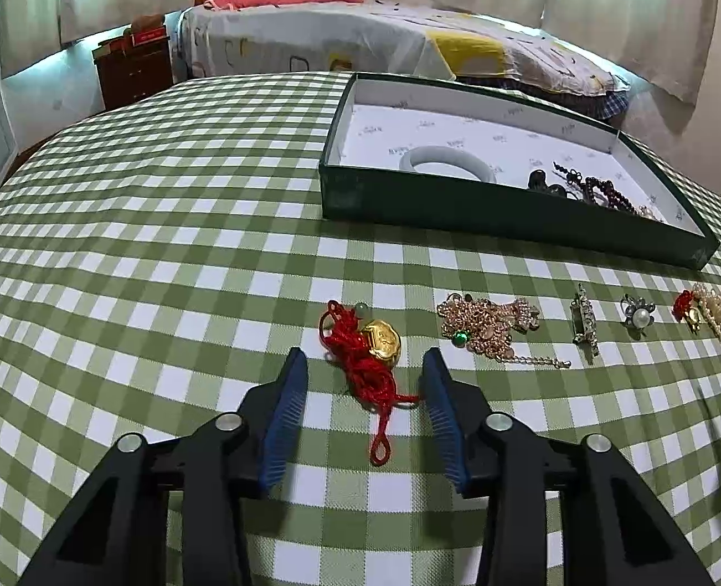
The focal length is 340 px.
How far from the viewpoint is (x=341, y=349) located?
0.420 ft

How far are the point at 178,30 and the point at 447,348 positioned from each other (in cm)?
242.4

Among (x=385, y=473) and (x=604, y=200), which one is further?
(x=604, y=200)

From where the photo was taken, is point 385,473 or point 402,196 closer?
point 385,473

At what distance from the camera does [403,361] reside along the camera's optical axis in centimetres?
13.5

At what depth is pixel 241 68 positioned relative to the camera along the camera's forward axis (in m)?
0.974

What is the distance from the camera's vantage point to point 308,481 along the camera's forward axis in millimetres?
102

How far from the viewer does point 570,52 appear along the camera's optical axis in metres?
1.015

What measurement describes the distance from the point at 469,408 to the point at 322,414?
0.057m

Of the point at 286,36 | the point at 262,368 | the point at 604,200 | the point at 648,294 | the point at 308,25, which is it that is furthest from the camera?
the point at 286,36

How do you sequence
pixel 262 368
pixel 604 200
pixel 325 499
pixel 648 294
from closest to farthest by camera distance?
pixel 325 499 < pixel 262 368 < pixel 648 294 < pixel 604 200

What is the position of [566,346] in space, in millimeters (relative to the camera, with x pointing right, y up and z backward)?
(99, -27, -142)

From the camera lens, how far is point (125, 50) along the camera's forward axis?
1164mm

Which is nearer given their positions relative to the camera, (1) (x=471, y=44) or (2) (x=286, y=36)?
(1) (x=471, y=44)

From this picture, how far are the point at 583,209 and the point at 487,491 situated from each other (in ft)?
0.552

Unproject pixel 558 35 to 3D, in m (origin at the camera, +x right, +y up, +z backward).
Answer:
(1.018, 1.306, -1.149)

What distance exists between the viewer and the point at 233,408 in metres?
0.117

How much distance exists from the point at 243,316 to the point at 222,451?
0.084 metres

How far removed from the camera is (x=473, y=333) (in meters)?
0.143

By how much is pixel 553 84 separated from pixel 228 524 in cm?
104.3

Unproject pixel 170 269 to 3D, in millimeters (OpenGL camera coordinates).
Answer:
(-99, 11, -159)

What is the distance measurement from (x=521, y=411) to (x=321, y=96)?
1.178 ft

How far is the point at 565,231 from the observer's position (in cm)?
17.9
